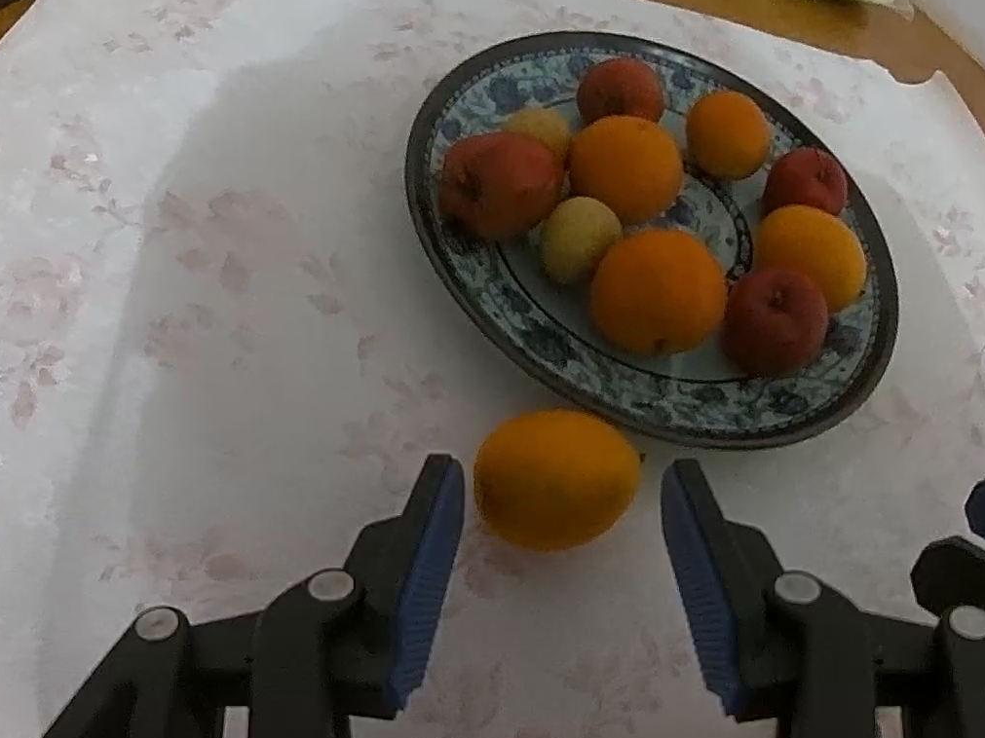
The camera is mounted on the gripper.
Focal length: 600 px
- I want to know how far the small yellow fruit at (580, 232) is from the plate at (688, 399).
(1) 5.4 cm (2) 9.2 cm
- 1
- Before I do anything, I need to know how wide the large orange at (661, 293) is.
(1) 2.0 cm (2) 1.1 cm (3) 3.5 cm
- 3
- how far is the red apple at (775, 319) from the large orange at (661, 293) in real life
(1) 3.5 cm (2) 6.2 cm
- 1
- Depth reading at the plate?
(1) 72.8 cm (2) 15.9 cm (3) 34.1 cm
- 2
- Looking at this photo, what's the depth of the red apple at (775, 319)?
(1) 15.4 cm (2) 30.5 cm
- 1
